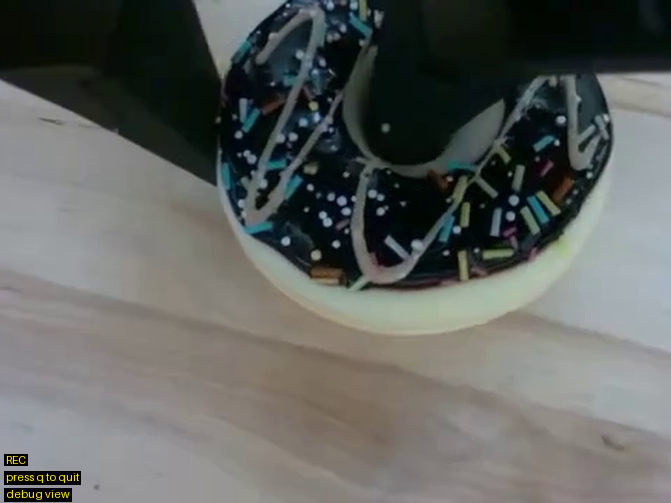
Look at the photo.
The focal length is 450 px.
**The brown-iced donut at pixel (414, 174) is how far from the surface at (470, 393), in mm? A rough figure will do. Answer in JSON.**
{"value_mm": 50}

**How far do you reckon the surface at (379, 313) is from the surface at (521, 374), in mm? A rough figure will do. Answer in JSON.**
{"value_mm": 40}

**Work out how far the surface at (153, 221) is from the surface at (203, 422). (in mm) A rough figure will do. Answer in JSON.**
{"value_mm": 48}

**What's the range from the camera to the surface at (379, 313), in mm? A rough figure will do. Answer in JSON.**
{"value_mm": 83}

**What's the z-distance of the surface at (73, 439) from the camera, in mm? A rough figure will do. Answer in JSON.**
{"value_mm": 96}

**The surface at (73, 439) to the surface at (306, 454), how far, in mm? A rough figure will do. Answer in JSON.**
{"value_mm": 49}

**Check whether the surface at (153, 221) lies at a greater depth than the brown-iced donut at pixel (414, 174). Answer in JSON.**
{"value": true}

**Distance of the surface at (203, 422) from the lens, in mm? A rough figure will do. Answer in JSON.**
{"value_mm": 97}

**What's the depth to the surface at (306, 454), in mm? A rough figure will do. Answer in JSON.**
{"value_mm": 95}

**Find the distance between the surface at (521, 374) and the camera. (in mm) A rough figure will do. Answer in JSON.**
{"value_mm": 99}

